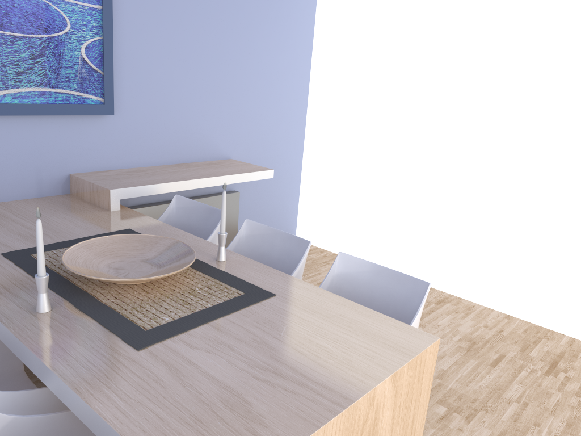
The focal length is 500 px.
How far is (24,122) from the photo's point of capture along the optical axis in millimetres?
2742

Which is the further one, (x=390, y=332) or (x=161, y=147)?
(x=161, y=147)

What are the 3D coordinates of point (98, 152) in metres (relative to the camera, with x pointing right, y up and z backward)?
(-1.19, 0.40, -3.11)

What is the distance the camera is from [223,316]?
170 cm

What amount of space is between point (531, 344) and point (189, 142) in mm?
2662

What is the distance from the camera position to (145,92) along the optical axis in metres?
3.25

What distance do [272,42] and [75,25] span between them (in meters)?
1.64

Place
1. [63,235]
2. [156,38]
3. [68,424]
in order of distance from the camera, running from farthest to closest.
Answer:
[156,38], [63,235], [68,424]

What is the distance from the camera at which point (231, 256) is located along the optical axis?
224cm

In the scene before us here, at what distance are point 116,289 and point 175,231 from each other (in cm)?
72

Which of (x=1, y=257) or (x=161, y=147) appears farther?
(x=161, y=147)

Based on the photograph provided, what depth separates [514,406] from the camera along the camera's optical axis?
2.55 metres

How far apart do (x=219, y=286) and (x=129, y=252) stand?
17.5 inches

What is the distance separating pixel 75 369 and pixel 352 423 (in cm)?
75

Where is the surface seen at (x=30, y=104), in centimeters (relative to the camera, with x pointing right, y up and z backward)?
(-138, 60, -267)

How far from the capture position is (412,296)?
2.01 metres

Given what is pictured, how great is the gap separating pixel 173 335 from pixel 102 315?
26cm

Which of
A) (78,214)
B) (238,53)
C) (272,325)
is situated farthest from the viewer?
(238,53)

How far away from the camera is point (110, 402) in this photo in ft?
4.03

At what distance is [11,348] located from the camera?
4.96ft

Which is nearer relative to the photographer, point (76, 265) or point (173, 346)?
point (173, 346)

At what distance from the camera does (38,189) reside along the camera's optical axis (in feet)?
9.47

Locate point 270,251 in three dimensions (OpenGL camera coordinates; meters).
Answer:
(-0.10, -0.17, -2.53)
